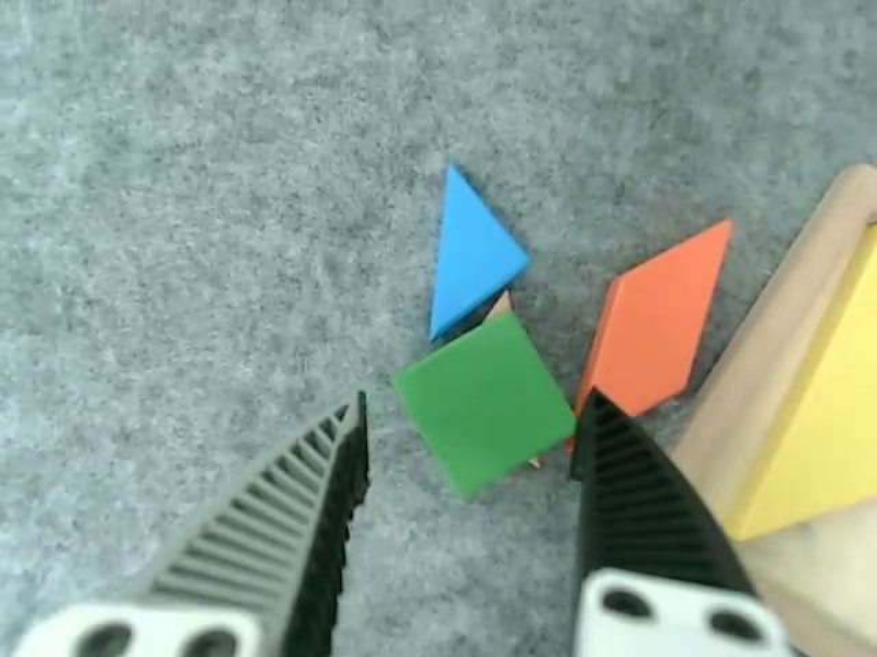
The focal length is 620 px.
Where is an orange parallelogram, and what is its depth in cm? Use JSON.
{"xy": [657, 322], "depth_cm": 15.0}
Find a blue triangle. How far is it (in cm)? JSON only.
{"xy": [473, 262], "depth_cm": 14.8}
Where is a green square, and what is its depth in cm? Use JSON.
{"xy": [483, 400], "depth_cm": 14.1}
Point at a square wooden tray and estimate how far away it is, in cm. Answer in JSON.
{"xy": [768, 356], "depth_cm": 15.7}
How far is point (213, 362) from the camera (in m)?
0.153
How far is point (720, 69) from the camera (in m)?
0.161
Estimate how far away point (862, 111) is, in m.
0.163
